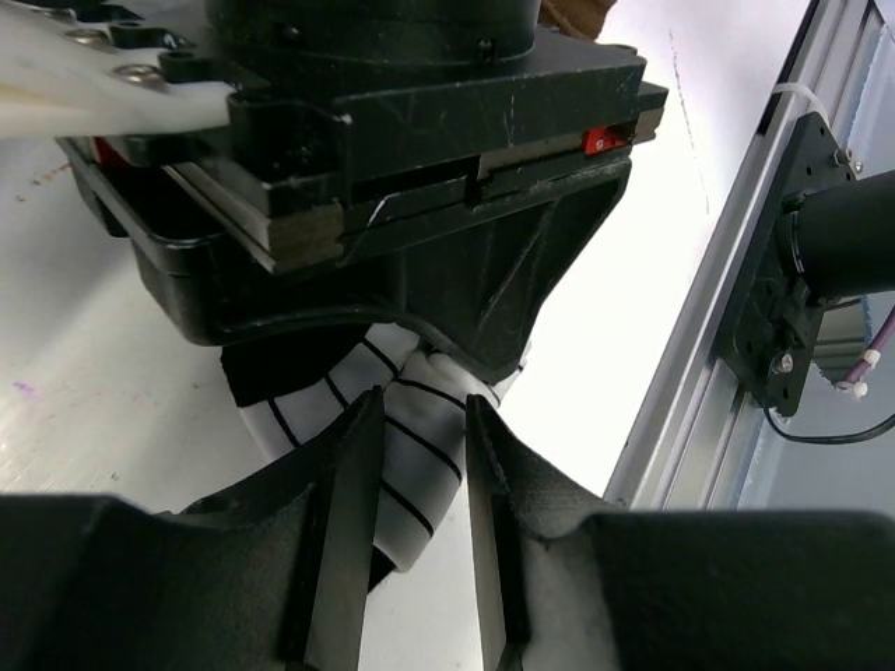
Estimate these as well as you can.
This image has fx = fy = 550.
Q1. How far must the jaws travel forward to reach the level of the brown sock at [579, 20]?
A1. 155 millimeters.

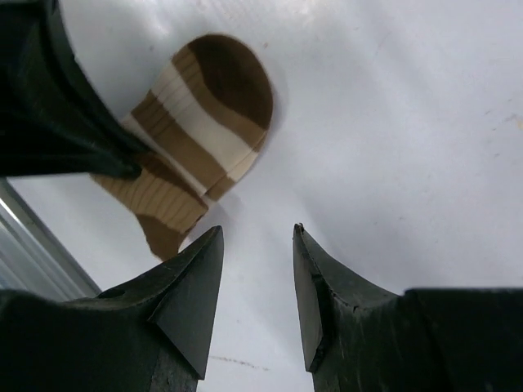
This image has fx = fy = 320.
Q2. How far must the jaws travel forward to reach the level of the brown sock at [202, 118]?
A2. 98 millimeters.

